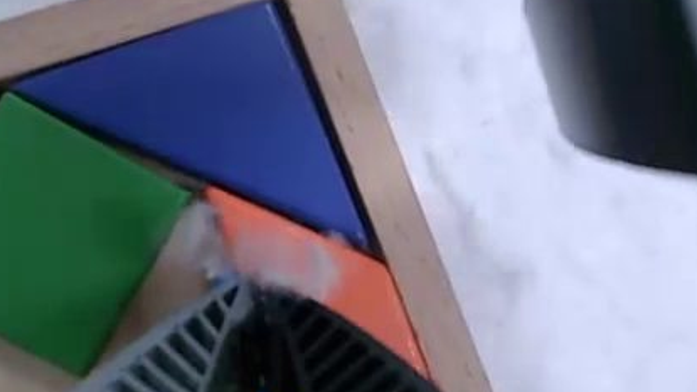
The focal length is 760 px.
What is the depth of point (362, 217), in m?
0.127
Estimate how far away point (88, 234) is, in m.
0.117
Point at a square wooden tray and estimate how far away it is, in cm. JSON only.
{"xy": [354, 96], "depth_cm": 12.6}
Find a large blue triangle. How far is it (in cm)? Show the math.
Position in the image: (204, 96)
Endpoints: (191, 175), (266, 0)
Apparent span = sqrt((266 - 191)^2 + (175 - 0)^2) = 190 px
Physical span ≈ 3.1 cm
Distance = focal length * physical span / apparent span = 760 * 3.1 / 190 = 12.4 cm
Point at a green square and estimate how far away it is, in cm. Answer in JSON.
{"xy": [34, 224], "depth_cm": 11.6}
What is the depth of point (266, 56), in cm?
12.4
